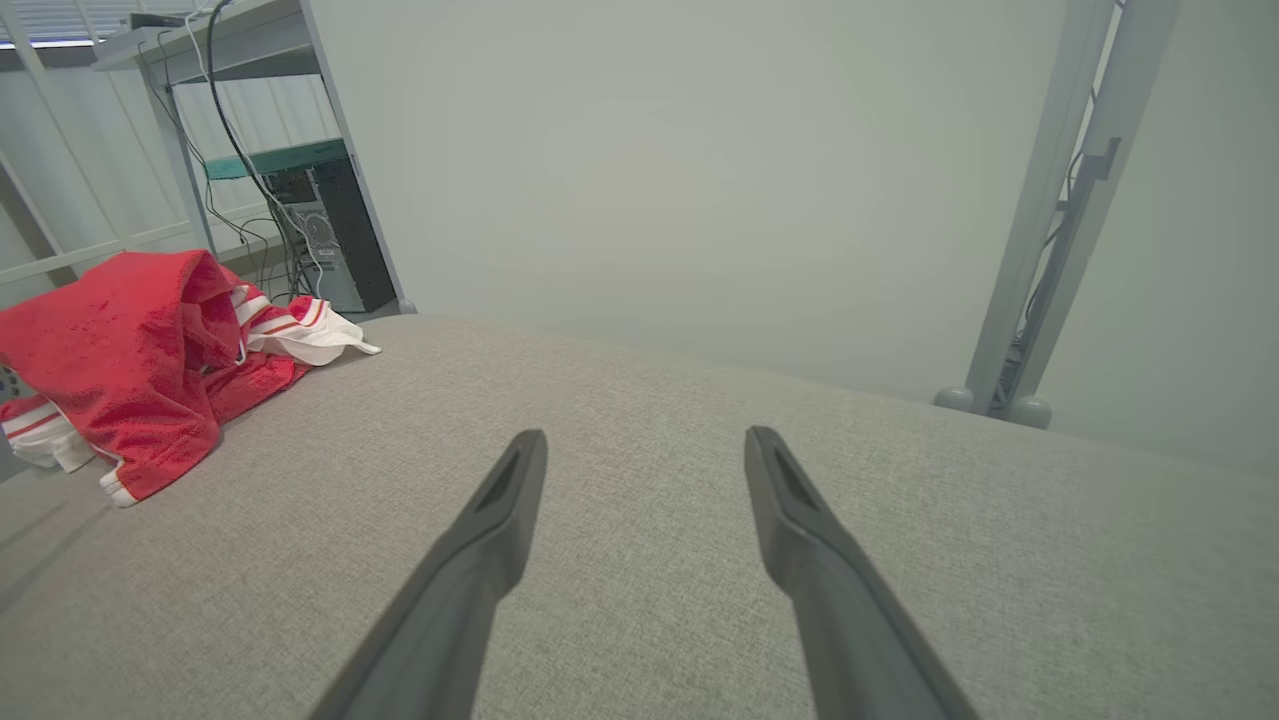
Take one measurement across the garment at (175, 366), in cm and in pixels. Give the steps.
Actual span ≈ 14.0 cm
Opposite edges: (108, 260), (218, 434)
Span in pixels = √((218 − 108)² + (434 − 260)²) = 206 px
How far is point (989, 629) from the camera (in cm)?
18.0
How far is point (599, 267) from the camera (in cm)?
72.3
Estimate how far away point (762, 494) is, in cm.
9.0
